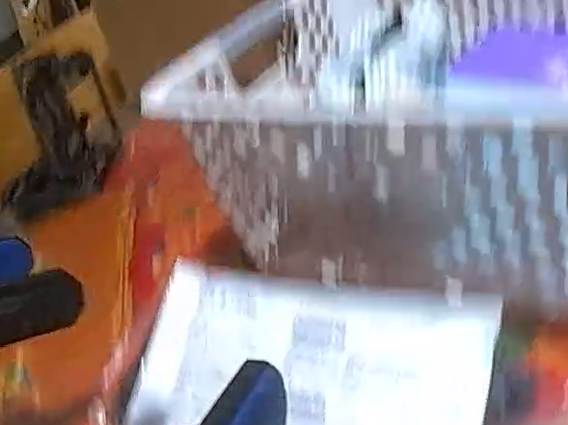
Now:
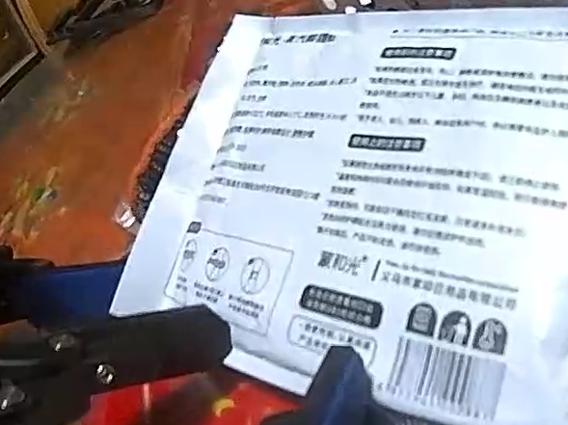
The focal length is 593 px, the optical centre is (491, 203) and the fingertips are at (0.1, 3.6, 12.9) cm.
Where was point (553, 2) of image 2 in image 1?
[426, 278]
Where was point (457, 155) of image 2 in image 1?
[349, 419]
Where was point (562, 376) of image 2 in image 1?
out of view
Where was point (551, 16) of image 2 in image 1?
[416, 308]
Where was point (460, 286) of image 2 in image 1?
out of view
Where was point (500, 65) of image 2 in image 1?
[379, 346]
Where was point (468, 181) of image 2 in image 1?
out of view
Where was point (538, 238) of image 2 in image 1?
out of view
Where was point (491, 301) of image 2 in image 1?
out of view
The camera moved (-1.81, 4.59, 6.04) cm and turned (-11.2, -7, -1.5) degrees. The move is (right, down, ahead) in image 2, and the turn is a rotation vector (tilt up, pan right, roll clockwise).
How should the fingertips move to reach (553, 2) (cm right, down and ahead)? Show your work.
Same point in image 1: (426, 278)
Lens distortion: small
Corrected for the turn = (426, 278) rotated by (11.2, 7, 1.5) degrees = (499, 161)
Shift in y = 161 − 2 = 159 px
Pixels from centre = 161 − 203 = -42 px
Depth = (focal length × move down − pixels from centre × move ahead) / shift = (593 × 4.59 − (-42) × 6.04) / 159 = (2721.87 − (-253.68)) / 159 = 2975.55 / 159 = 18.7 cm
Right of the camera ≈ 2.0 cm
Down from the camera ≈ -6.6 cm
From the fingertips = (right, down, depth) − fingertips = (2.0, -6.6, 18.7) − (0.1, 3.6, 12.9) = (1.9, -10.2, 5.8) cm
Would the fingertips close on that exact spot? no
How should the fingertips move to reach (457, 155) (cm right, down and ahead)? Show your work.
Same point in image 1: (349, 419)
Lens distortion: too large to triangulate
Depth by eye ≈ 14.3 cm
Right of the camera = (x − centre x) × depth / focal length = (457 − 491) × 14.3 / 593 = -0.8 cm
Down from the camera = (y − centre y) × depth / focal length = (155 − 203) × 14.3 / 593 = -1.2 cm
From the fingertips = (right, down, depth) − fingertips = (-0.8, -1.2, 14.3) − (0.1, 3.6, 12.9) = (-0.9, -4.8, 1.4) cm
Would the fingertips close on that exact spot? no
